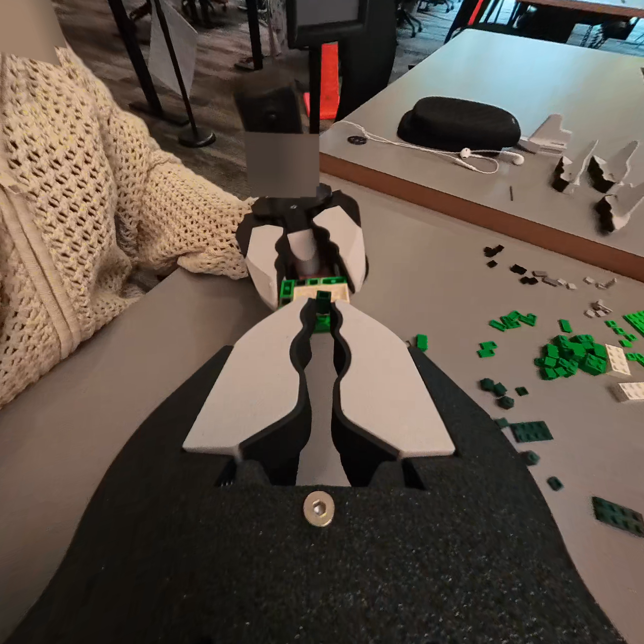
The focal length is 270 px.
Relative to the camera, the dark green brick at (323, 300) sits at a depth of 14.2 cm.
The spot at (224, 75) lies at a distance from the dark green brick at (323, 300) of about 353.1 cm.
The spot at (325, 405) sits 24.9 cm from the camera.
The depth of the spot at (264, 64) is 278.6 cm.
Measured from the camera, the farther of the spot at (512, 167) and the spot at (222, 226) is the spot at (512, 167).
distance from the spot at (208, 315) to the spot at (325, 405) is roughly 16.1 cm
